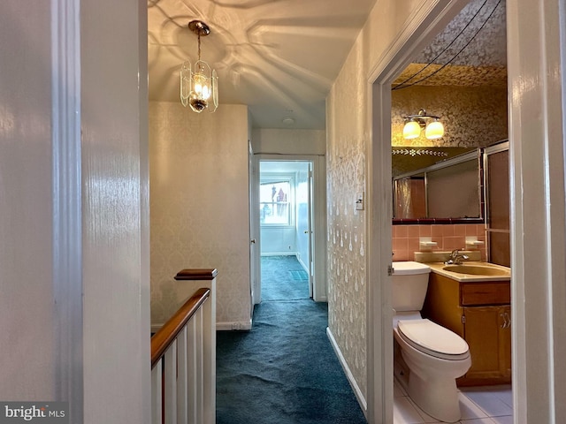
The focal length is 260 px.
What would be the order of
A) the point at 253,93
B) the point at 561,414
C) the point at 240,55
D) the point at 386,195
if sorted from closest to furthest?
the point at 561,414 → the point at 386,195 → the point at 240,55 → the point at 253,93

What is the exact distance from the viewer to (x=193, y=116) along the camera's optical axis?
2.87 m

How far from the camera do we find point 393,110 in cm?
240

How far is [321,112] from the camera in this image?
9.96ft

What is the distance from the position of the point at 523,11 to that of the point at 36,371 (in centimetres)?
105

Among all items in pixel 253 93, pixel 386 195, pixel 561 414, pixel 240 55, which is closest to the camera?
pixel 561 414

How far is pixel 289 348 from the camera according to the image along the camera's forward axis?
2439 millimetres

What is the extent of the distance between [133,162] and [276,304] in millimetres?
3476

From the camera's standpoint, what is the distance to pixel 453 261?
2244 mm

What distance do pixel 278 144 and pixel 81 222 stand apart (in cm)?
344

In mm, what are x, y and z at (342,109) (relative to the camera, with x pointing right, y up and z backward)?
(491, 847, -2141)

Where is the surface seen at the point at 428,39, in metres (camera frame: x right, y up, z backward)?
(0.64, 0.76, -1.14)

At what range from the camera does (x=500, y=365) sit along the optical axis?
183 centimetres

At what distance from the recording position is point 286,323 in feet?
9.81

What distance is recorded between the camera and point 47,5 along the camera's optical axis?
28 centimetres

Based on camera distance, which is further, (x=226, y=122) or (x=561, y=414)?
(x=226, y=122)

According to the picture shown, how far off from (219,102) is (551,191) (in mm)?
2870

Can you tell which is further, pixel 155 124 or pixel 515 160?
pixel 155 124

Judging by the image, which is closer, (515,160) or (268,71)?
(515,160)

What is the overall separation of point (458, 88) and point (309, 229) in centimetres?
238

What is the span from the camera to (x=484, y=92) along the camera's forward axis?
2418 millimetres

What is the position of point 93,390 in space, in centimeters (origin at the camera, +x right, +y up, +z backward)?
(-24, -23, -33)

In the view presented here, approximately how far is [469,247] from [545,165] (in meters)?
2.20
